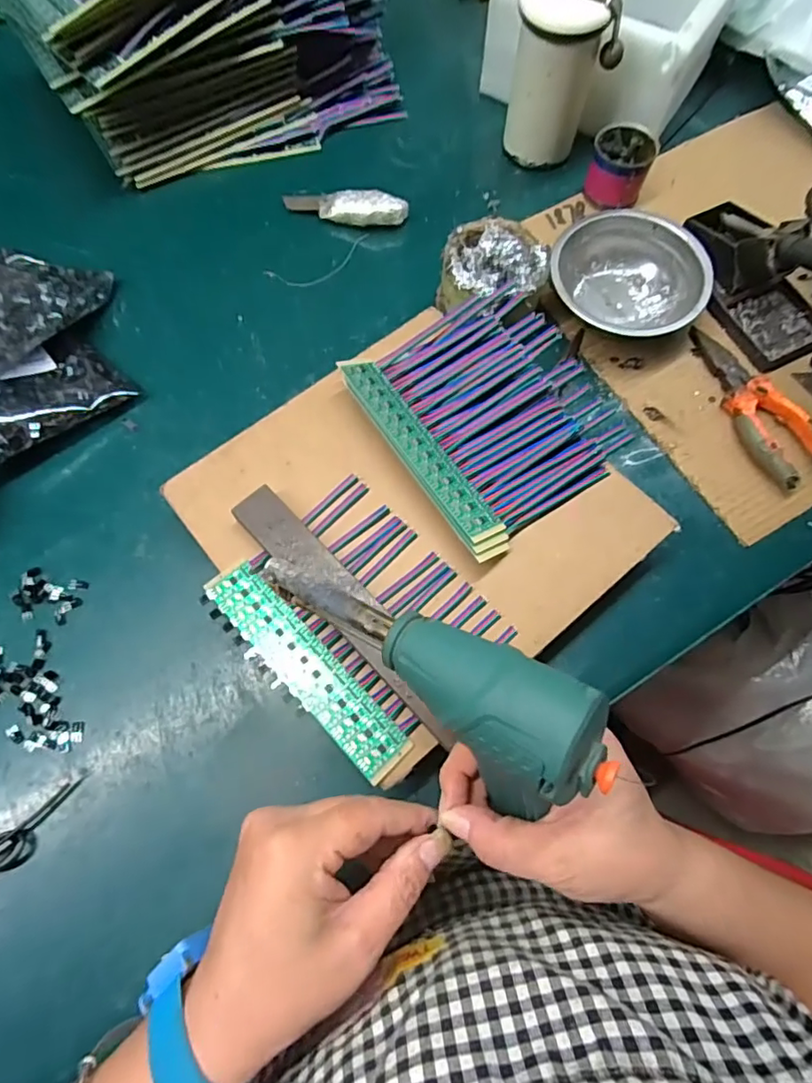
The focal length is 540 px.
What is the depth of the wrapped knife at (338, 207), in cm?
51.5
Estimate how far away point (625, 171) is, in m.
0.48
